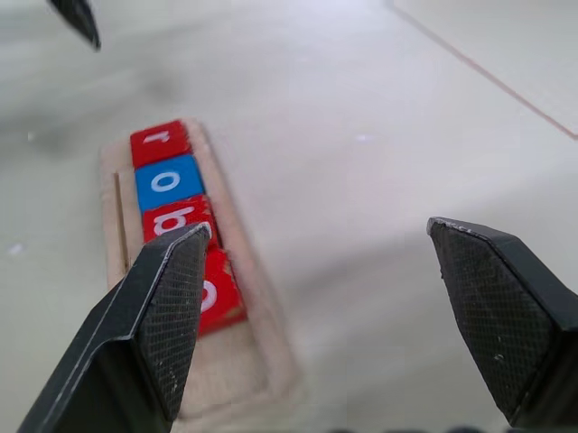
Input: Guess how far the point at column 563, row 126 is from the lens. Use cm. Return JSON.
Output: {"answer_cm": 19.4}
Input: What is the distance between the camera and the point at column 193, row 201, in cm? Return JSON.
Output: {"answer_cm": 16.9}
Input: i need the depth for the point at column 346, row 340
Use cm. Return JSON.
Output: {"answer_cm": 13.2}
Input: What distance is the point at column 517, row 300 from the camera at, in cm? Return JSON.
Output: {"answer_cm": 6.6}
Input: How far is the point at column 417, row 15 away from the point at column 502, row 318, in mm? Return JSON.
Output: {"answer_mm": 292}
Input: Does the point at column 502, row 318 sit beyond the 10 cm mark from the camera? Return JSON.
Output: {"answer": false}
